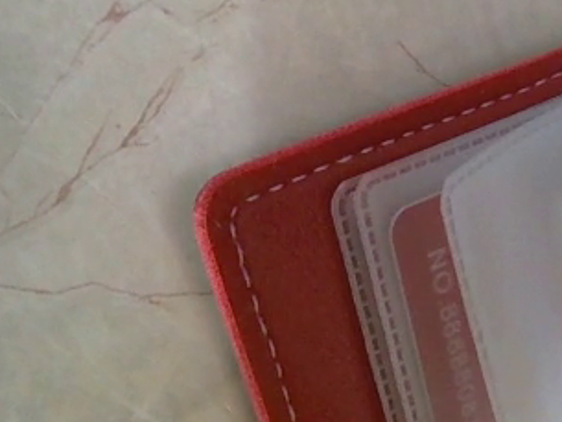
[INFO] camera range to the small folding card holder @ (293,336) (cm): 8
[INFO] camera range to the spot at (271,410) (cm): 8
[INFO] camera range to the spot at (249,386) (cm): 8
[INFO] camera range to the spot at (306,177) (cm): 8
